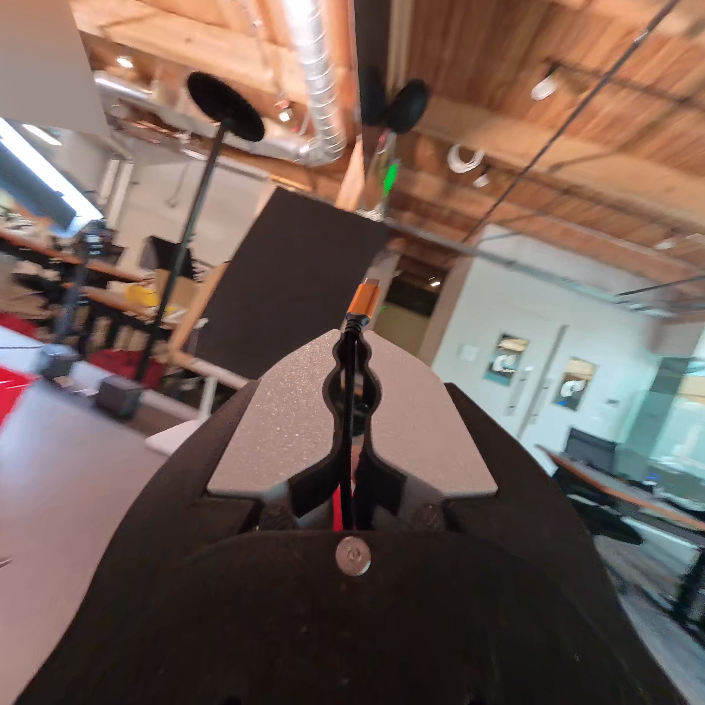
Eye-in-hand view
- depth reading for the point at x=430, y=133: 9 ft
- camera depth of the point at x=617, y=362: 15 ft
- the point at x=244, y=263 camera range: 2 ft
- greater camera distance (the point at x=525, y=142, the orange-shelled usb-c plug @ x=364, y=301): the point at x=525, y=142
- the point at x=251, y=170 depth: 15 ft
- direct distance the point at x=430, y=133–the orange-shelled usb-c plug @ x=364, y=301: 12 ft
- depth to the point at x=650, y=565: 9 ft
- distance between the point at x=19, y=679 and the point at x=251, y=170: 18 ft
